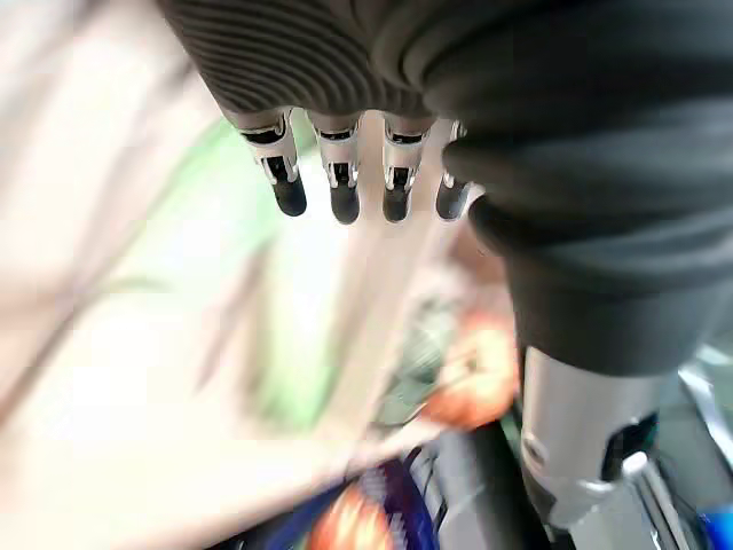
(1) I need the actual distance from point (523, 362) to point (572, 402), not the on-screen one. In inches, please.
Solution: 0.5 in
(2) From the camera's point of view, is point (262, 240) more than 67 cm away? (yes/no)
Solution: No
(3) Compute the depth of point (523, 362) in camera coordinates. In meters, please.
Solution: 0.084 m
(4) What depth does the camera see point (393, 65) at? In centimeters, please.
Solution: 6.2 cm
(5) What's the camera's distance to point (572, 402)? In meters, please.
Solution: 0.078 m
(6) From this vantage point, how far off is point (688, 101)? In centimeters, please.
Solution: 4.2 cm
